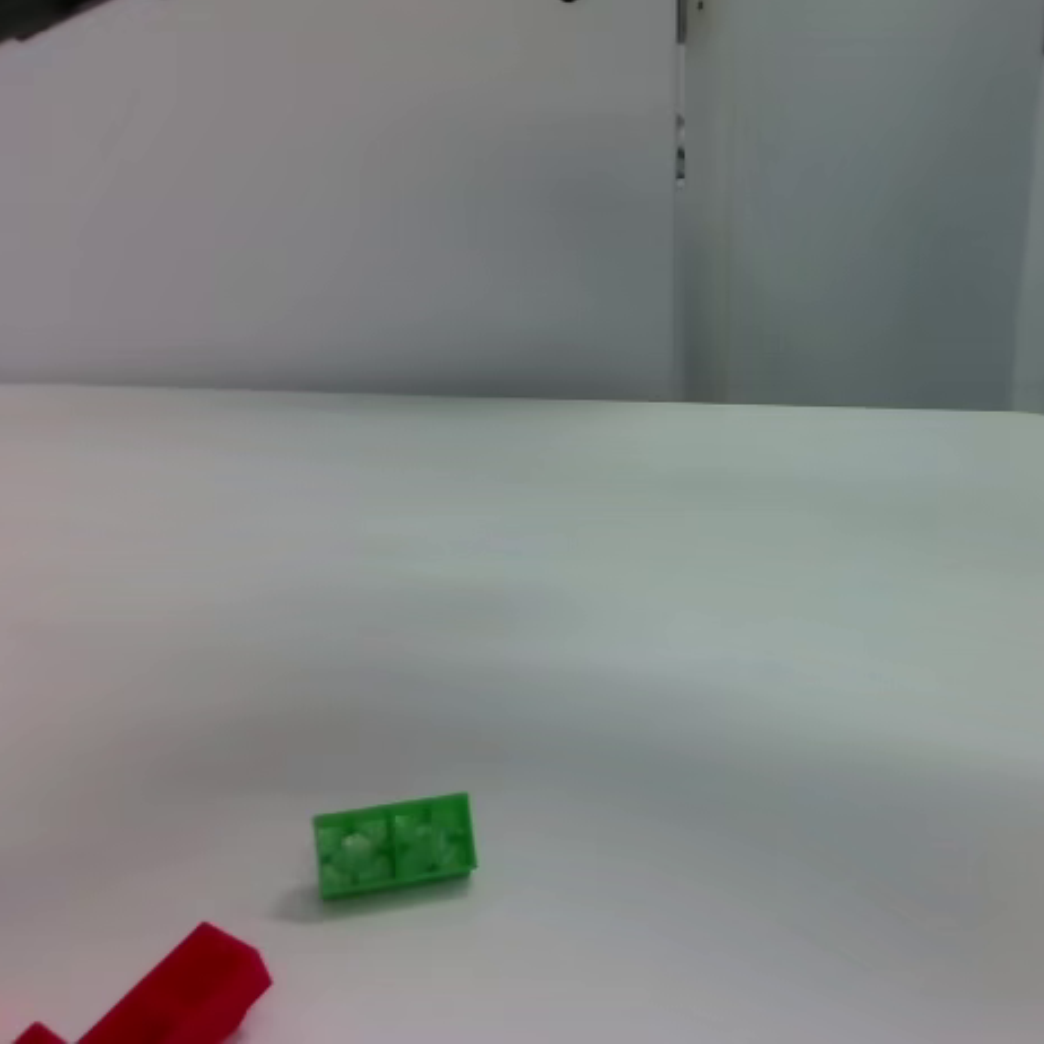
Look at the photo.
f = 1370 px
To end up at the dark red block seen at (175, 986), should the green block seen at (394, 844) be nudged left or right? left
Does the green block seen at (394, 844) have a width above 1.5 inches? Answer yes or no. No.
